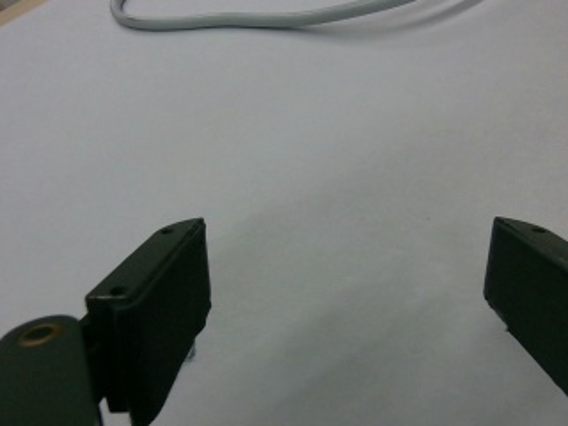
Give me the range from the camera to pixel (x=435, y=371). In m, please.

0.112 metres

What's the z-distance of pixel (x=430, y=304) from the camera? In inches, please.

4.8 inches

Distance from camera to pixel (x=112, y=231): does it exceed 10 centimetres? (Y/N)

Y

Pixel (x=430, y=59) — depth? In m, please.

0.177 metres

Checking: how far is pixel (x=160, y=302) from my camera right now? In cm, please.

7.4 centimetres

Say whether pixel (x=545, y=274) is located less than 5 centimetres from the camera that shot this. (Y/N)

N

